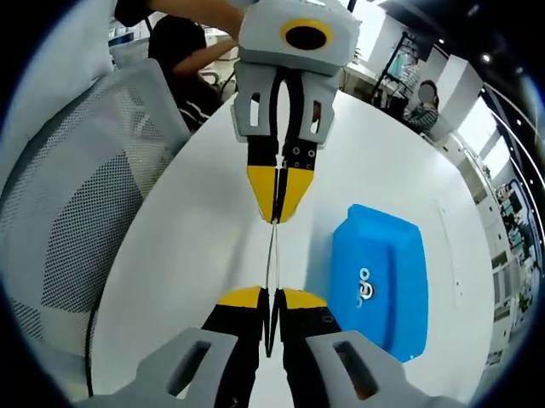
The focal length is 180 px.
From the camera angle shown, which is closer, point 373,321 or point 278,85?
point 278,85

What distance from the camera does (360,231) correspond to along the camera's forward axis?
203mm

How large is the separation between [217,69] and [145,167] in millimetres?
3418

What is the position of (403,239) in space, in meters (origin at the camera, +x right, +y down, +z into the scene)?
(0.179, 0.044, 0.198)

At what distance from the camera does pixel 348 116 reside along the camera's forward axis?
0.432 meters

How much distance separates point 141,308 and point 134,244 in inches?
2.86

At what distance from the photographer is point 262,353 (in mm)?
128

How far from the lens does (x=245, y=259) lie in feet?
0.582

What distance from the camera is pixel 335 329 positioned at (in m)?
0.061

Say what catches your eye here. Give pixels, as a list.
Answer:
- tweezers (269, 257)
- mesh chair (94, 195)

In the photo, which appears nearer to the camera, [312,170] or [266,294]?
[266,294]

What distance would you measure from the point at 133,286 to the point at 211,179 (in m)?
0.162

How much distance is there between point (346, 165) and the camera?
0.971ft

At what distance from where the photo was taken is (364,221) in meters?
0.187

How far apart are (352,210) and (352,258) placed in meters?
0.051

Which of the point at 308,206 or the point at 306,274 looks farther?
the point at 308,206

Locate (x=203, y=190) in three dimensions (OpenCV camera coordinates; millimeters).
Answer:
(-87, -21, 210)

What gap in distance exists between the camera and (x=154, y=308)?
127mm
